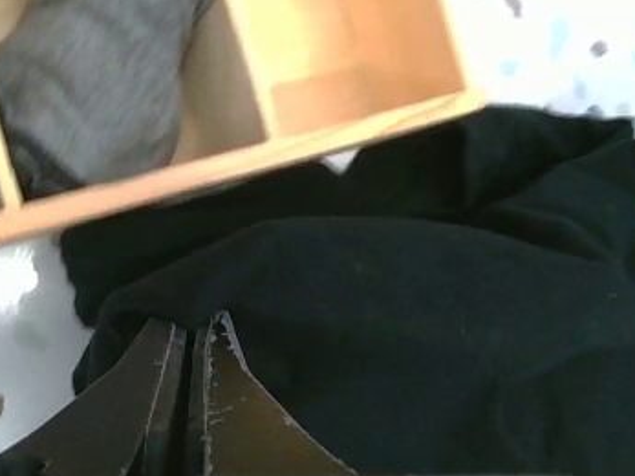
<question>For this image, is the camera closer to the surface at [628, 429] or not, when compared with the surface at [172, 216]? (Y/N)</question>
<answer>N</answer>
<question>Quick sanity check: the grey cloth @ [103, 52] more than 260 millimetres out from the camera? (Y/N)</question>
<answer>N</answer>
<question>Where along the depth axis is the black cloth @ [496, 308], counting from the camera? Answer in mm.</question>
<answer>It's roughly 221 millimetres from the lens.</answer>
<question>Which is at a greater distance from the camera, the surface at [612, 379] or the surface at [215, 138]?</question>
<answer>The surface at [612, 379] sits farther back.</answer>
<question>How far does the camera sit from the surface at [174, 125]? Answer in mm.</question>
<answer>The surface at [174, 125] sits about 207 millimetres away.</answer>
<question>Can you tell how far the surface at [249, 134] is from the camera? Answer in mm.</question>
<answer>Around 207 millimetres.</answer>
